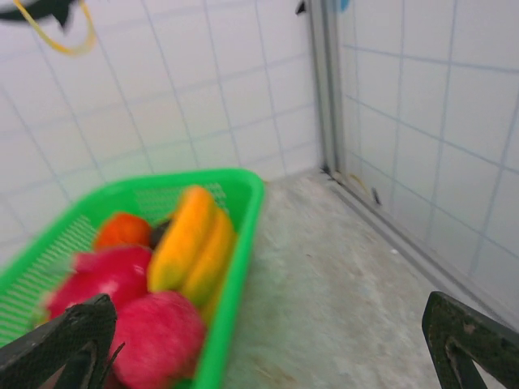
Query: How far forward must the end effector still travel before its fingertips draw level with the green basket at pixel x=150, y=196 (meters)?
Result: approximately 0.325 m
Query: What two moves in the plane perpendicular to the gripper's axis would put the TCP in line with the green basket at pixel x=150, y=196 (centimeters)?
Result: 16.3 cm to the left; 12.3 cm down
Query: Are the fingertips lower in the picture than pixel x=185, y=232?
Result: yes
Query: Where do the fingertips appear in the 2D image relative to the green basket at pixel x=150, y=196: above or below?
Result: below
